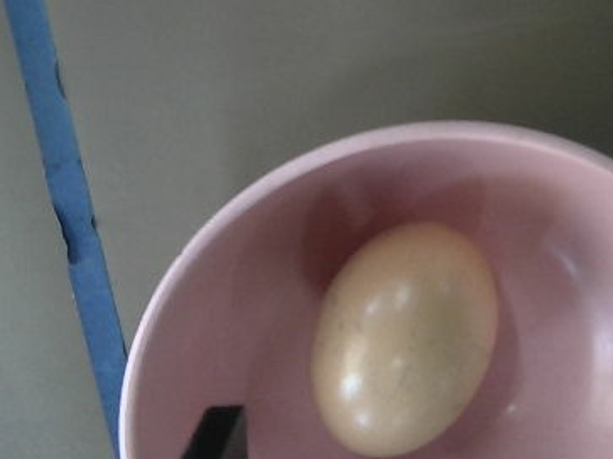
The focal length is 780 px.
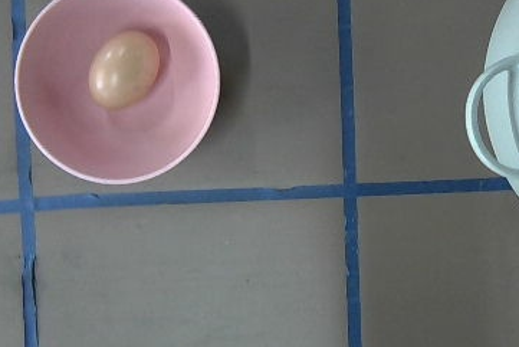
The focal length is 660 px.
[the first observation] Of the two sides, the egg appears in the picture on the right.
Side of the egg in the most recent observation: left.
